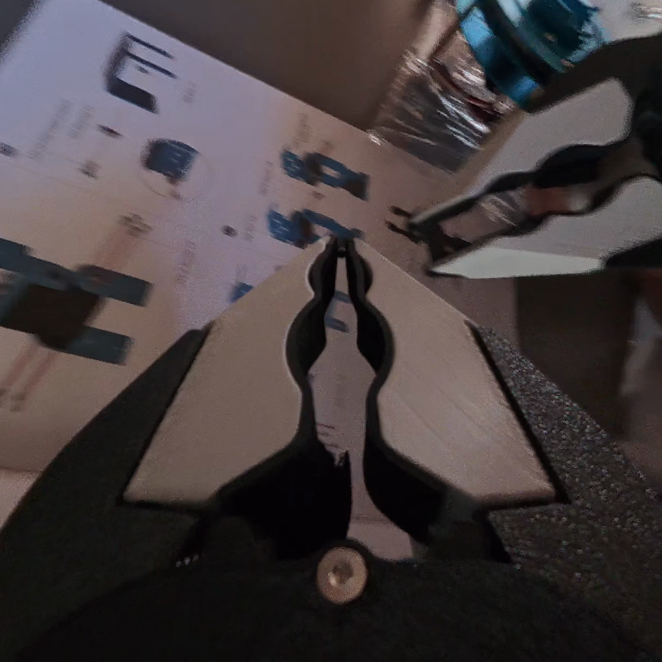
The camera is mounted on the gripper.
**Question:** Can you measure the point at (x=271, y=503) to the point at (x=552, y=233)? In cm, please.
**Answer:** About 14 centimeters, straight-line.

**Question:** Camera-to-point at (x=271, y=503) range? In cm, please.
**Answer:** The depth is 7 centimeters.

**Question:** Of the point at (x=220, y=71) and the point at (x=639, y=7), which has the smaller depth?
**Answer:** The point at (x=220, y=71).

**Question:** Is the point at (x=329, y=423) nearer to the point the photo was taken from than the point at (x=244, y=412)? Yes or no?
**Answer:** No

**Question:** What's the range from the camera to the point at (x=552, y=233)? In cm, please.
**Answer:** About 16 centimeters from the camera.

